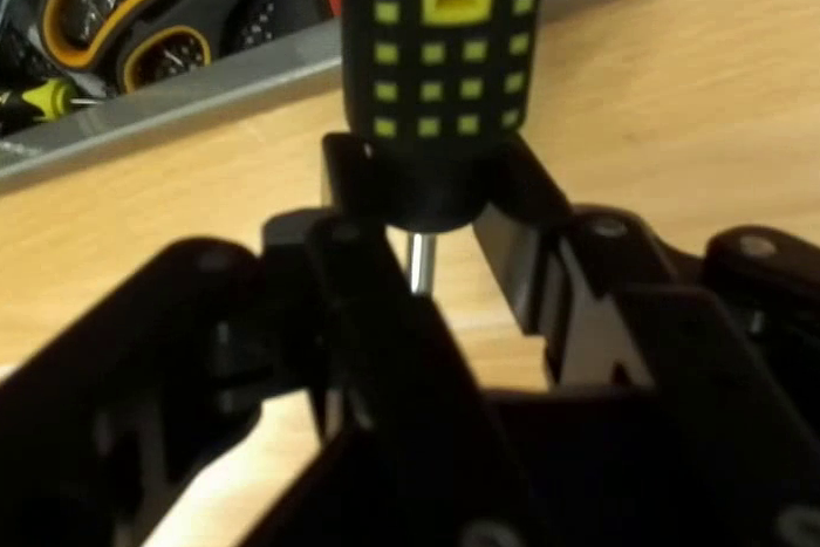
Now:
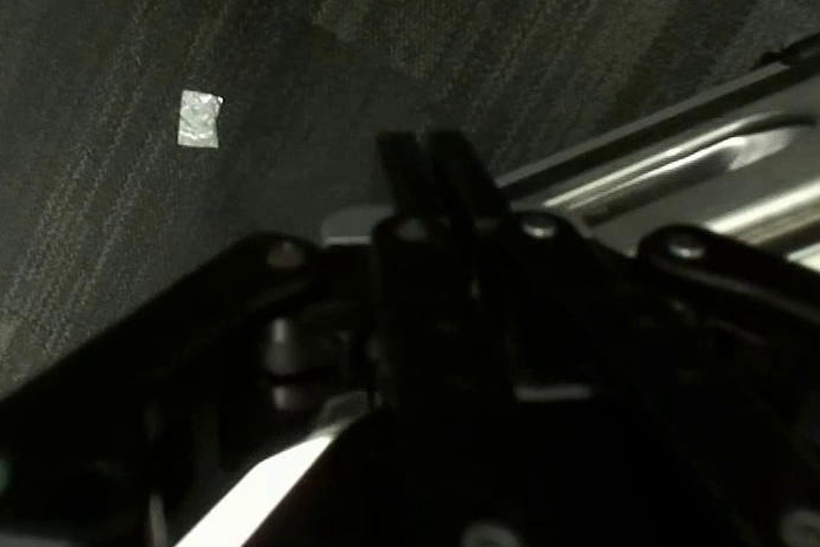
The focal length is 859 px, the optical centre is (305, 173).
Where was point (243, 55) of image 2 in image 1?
out of view
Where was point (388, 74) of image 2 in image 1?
out of view
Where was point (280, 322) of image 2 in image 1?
on the gripper
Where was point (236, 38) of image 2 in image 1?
out of view
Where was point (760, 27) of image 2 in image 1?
out of view
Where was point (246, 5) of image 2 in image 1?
out of view
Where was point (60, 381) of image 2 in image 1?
on the gripper
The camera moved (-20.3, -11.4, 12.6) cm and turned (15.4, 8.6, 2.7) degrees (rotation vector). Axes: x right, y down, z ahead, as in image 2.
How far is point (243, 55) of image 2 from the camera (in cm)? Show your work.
In image 1: out of view, so can't triangulate
Depth by eye ~ 87.7 cm
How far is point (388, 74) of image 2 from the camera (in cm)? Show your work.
In image 1: out of view, so can't triangulate
Depth by eye ~ 86.4 cm
